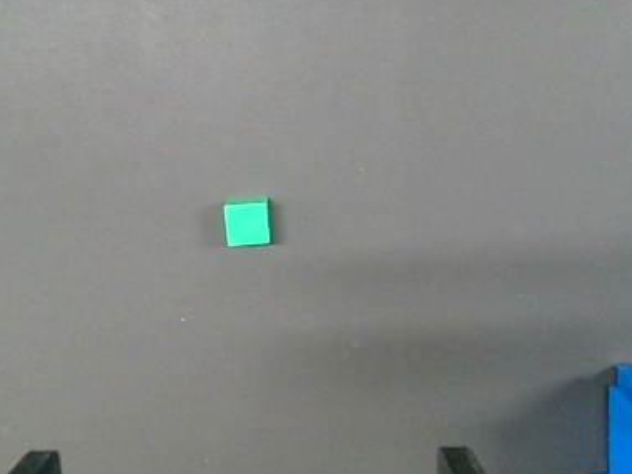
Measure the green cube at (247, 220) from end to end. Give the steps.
True size: about 3.9 cm
Edge pixels: (246, 198), (249, 244)
Size in pixels = sqrt((249 - 246)^2 + (244 - 198)^2) = 46 px
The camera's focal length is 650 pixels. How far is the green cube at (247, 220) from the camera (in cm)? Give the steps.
Distance from the camera = focal length * true size / size in pixels = 650 * 3.9 / 46 = 55.1 cm
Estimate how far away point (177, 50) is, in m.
0.540
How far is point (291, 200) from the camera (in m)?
0.567
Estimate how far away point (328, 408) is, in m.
0.608
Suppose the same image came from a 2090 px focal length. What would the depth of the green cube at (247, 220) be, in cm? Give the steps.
Distance from the camera = focal length * true size / size in pixels = 2090 * 3.9 / 46 = 177.2 cm
